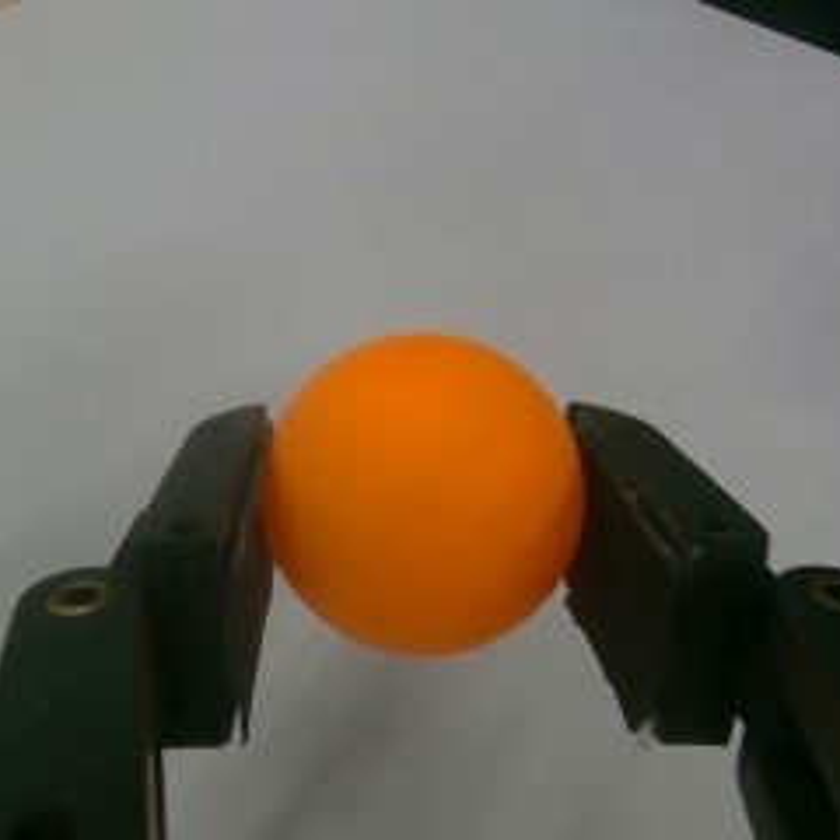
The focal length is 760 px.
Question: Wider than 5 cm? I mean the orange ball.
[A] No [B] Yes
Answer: [A]

